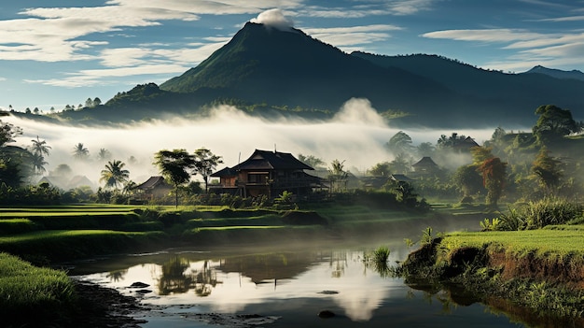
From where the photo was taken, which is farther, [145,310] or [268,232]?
[268,232]

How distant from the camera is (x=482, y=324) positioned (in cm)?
2228

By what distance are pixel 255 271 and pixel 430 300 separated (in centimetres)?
1393

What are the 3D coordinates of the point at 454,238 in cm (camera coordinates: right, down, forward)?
(858, 393, 3284)

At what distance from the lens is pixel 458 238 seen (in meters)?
32.7

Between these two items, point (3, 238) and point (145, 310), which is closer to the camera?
point (145, 310)

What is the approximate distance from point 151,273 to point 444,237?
57.4 ft

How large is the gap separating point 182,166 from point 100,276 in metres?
42.5

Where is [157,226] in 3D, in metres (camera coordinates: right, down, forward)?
(-12.61, 5.85, 58.31)

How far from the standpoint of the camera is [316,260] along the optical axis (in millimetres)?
44250

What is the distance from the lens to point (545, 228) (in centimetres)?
3428

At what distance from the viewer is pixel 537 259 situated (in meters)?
25.0

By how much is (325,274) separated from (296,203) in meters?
41.4

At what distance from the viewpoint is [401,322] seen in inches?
898

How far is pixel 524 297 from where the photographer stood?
80.5 feet

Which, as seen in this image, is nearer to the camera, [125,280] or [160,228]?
[125,280]

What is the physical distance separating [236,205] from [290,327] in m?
53.1

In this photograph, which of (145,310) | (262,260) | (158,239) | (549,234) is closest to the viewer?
(145,310)

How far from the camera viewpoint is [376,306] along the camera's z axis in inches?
1009

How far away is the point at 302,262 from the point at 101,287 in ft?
50.5

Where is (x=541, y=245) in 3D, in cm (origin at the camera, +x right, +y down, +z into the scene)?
(1043, 339, 2606)

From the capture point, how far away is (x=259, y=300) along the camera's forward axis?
27734 millimetres

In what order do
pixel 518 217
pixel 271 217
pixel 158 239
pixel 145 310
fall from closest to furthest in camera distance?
1. pixel 145 310
2. pixel 518 217
3. pixel 158 239
4. pixel 271 217
